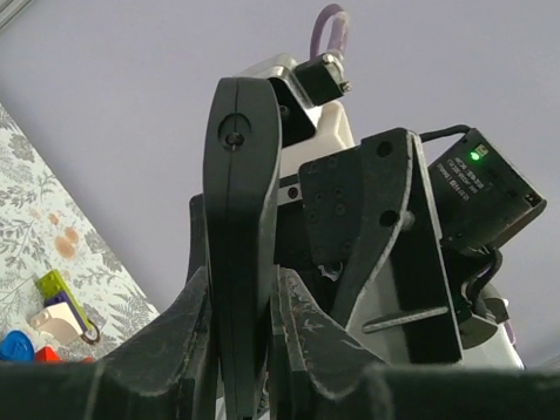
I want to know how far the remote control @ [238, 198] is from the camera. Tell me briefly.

8.6 centimetres or so.

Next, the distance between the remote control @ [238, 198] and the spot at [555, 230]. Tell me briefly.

Roughly 87.3 centimetres in a straight line.

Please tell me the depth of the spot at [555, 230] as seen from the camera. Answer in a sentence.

The spot at [555, 230] sits about 83.2 centimetres away.

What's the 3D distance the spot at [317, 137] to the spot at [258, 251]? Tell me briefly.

Around 18.1 centimetres.

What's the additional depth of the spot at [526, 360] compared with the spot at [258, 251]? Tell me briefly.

Just about 79.1 centimetres.

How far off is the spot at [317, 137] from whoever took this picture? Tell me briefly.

Roughly 26.5 centimetres.

